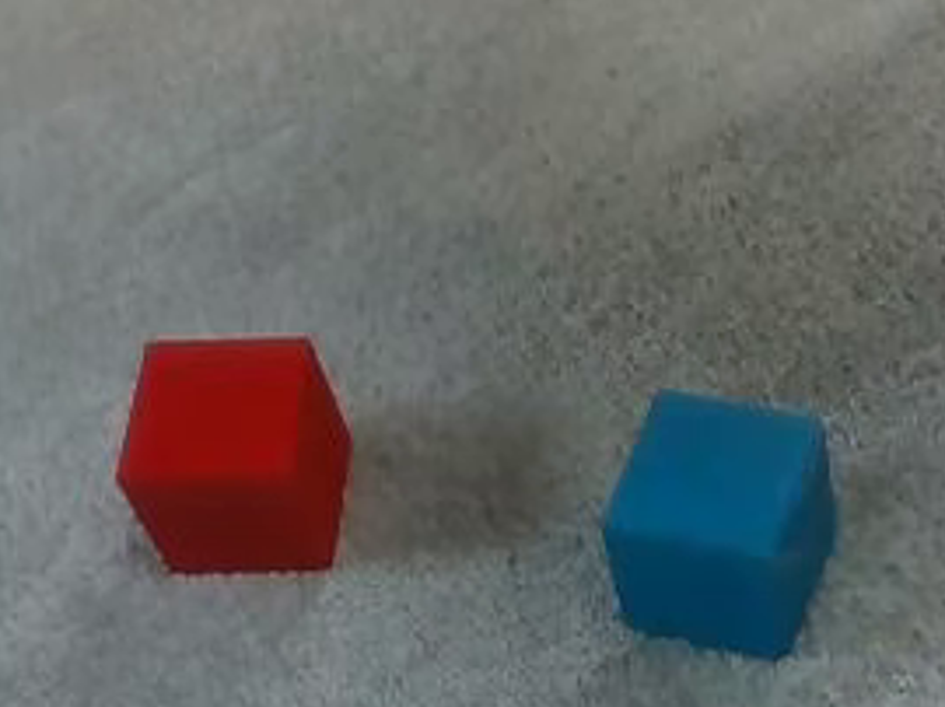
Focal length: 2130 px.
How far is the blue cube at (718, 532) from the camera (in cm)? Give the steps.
Actual size: about 5.6 cm
Opposite edges: (699, 644), (742, 400)
Apparent size = sqrt((742 - 699)^2 + (644 - 400)^2) = 248 px
Depth = focal length * actual size / apparent size = 2130 * 5.6 / 248 = 48.1 cm
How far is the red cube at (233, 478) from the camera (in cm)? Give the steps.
Actual size: about 5.3 cm
Opposite edges: (229, 342), (236, 572)
Apparent size = sqrt((236 - 229)^2 + (572 - 342)^2) = 230 px
Depth = focal length * actual size / apparent size = 2130 * 5.3 / 230 = 49.1 cm
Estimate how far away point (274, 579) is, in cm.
50.0
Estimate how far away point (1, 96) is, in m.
0.601
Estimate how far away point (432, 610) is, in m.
0.491
